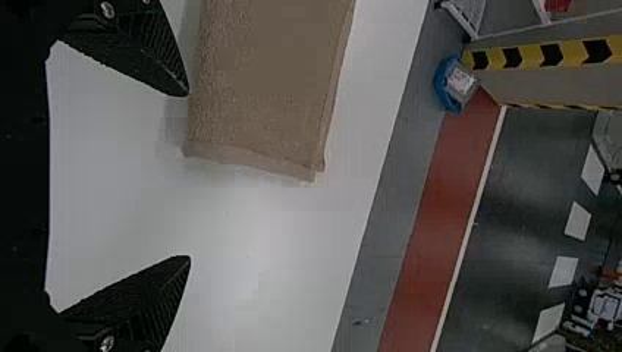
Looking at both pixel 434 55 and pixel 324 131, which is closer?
pixel 324 131

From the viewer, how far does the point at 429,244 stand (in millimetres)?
2272

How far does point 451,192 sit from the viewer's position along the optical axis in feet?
7.667

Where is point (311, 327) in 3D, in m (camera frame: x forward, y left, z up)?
(0.436, 0.005, -0.211)

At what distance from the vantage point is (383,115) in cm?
44.0

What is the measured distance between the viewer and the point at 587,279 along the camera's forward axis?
25.217 feet

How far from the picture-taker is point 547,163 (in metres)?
3.851

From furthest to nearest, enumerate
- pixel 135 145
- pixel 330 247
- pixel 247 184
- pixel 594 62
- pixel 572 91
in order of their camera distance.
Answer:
pixel 572 91
pixel 594 62
pixel 330 247
pixel 247 184
pixel 135 145

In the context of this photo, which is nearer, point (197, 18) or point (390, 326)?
point (197, 18)

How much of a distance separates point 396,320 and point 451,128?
1.368 metres

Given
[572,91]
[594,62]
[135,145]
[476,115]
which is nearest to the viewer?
[135,145]

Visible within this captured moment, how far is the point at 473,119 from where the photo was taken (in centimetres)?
235.1

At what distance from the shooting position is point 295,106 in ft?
1.101

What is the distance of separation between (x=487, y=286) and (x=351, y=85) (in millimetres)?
3585

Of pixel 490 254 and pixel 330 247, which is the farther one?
pixel 490 254

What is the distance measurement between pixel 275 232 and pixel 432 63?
5.989ft

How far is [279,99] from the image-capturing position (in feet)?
1.053

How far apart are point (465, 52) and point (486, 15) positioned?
23.5 centimetres

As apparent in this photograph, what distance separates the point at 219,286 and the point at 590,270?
33.550 feet

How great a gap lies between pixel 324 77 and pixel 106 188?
0.236 m

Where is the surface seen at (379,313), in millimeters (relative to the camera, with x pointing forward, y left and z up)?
(2029, -406, -887)

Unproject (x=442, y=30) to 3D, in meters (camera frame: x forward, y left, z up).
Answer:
(1.873, -0.749, 0.856)

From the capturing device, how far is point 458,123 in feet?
7.280
